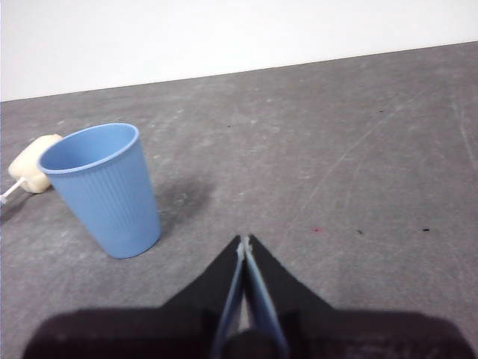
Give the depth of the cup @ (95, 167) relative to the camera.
Roughly 24.5 cm.
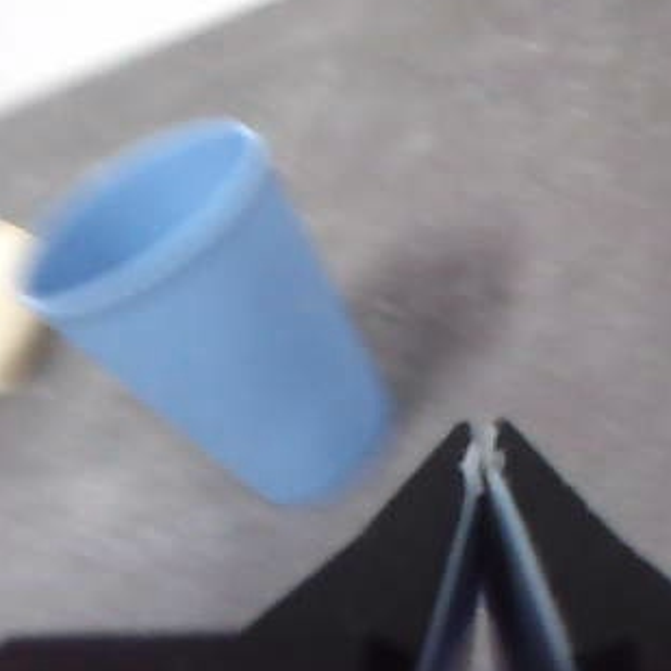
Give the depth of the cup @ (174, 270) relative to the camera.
Roughly 25.9 cm.
